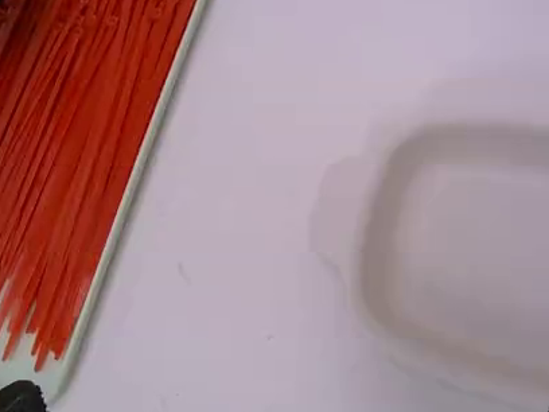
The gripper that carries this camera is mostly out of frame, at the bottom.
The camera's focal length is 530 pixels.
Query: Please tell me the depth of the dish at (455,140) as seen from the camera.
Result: 30.3cm
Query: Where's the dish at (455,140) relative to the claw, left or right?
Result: right
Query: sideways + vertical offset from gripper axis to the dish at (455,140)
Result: right 9.0cm, then down 2.2cm
